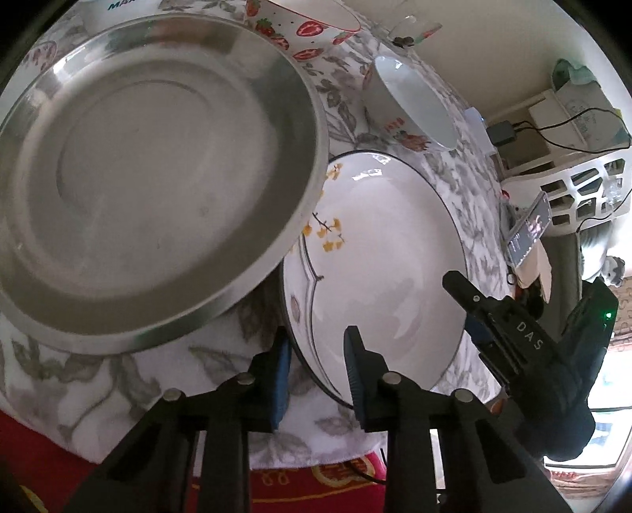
As the crow flies, the surface at column 110, row 324 to the white plate at pixel column 379, row 253 is one hundred seventy-three millimetres.
Straight-line distance, the steel dish at pixel column 154, row 190 to the surface at column 186, row 457: one hundred twenty-seven millimetres.
From the surface at column 362, row 157 to the surface at column 469, row 354 it is two hundred sixty millimetres.
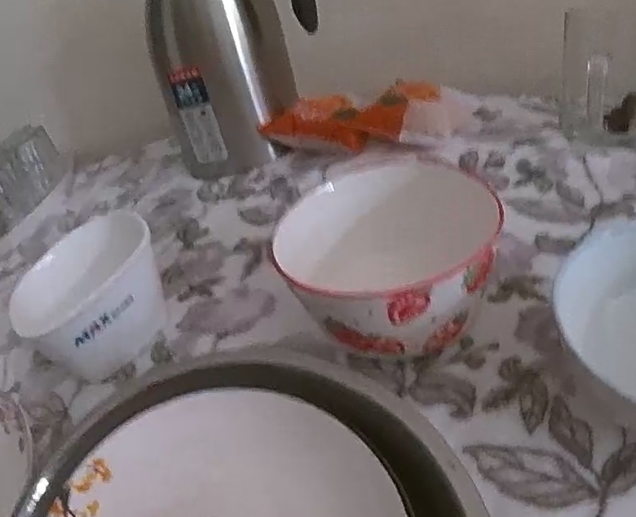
As the crow flies, the surface at column 63, row 76 to the surface at column 441, row 280 is six hundred eighty-eight millimetres.
Straight-line distance, the surface at column 50, row 492 to the surface at column 214, row 173: three hundred thirty-nine millimetres.
From the surface at column 556, row 238 to the surface at column 249, row 3 it is three hundred thirty-four millimetres.
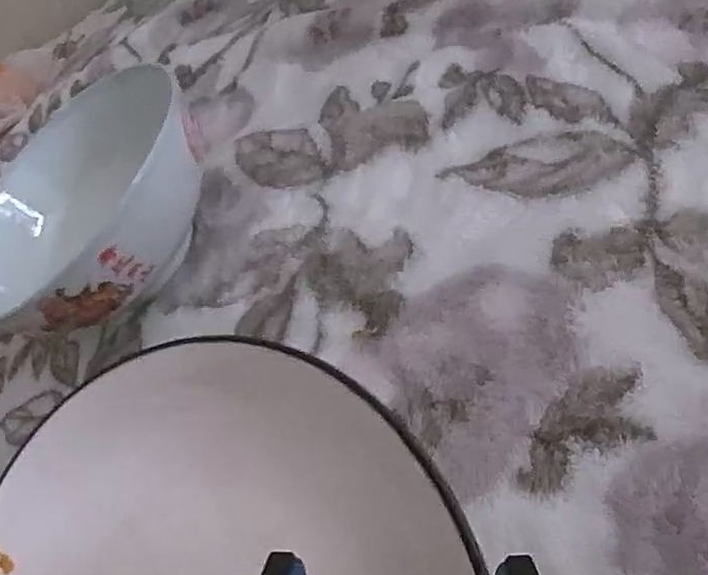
As the crow flies, the surface at column 644, row 513 to the surface at column 5, row 357 is two hundred seventy-five millimetres.
Straight-line distance, the white bowl at pixel column 76, row 208 to the surface at column 594, row 397: two hundred twenty millimetres.
From the surface at column 497, row 236 to the surface at column 583, row 252 it is twenty-five millimetres.
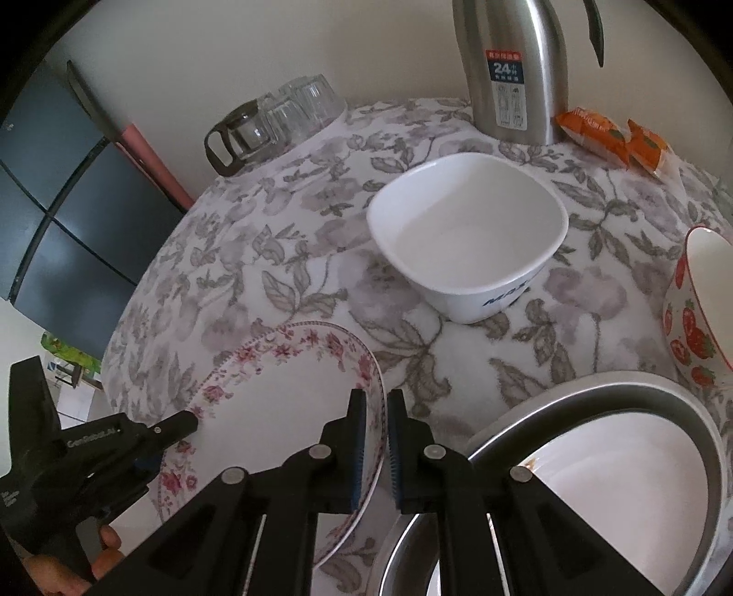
As the crow flies, the white square bowl at pixel column 467, row 239 to the surface at column 248, row 295 is two hundred ten millimetres.
Straight-line distance, the round metal basin at pixel column 596, row 390 to the surface at column 239, row 137: five hundred seventy-five millimetres.
From the surface at column 184, row 276 to the surface at column 248, row 503 it is three hundred eighty-one millimetres.
